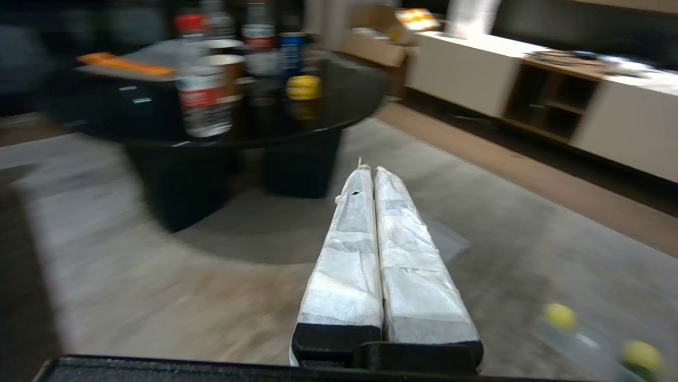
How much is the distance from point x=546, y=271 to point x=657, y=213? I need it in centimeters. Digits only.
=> 75.7
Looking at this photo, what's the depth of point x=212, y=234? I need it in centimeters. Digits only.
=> 109.6
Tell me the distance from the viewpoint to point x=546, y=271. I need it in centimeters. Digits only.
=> 107.2
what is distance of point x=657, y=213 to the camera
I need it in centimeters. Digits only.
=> 140.2
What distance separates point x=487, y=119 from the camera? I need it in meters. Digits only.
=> 2.004
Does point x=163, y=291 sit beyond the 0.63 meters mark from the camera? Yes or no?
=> yes
